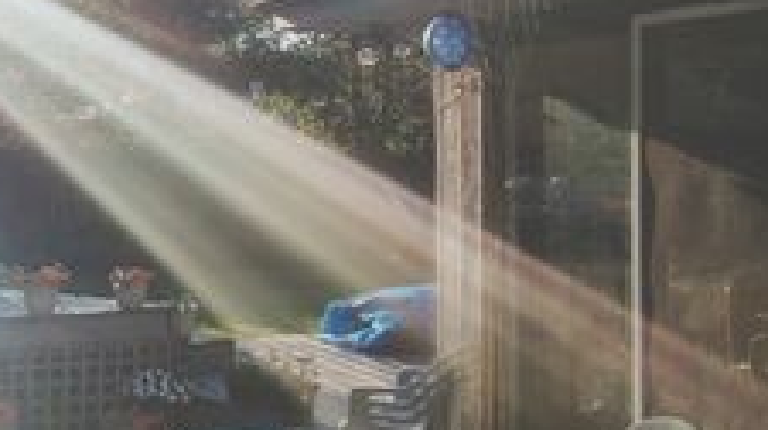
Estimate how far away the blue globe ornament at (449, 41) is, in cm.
532.4
